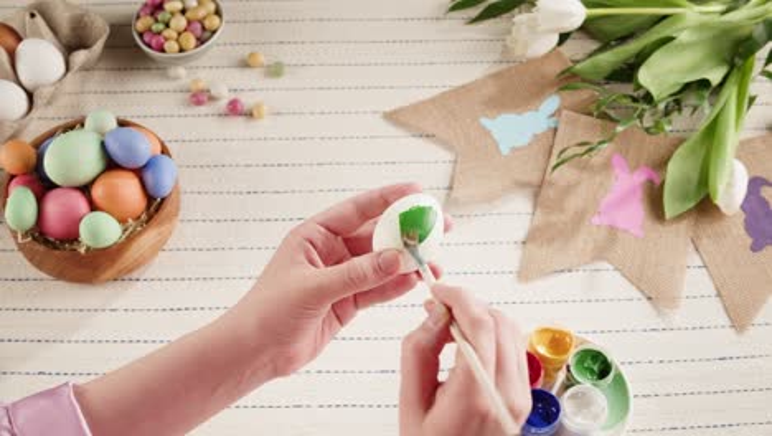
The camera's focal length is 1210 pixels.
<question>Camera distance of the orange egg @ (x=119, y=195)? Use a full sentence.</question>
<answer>The scene depth at the orange egg @ (x=119, y=195) is 101.2 cm.</answer>
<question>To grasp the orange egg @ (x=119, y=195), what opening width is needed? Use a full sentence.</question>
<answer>Measured across, the orange egg @ (x=119, y=195) comes to 3.9 cm.</answer>
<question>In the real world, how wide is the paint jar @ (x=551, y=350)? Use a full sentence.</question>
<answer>A gripper closing on the paint jar @ (x=551, y=350) needs an opening of about 3.6 cm.</answer>
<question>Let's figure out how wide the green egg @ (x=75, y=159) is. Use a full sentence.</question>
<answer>The estimated width of the green egg @ (x=75, y=159) is 4.5 cm.</answer>
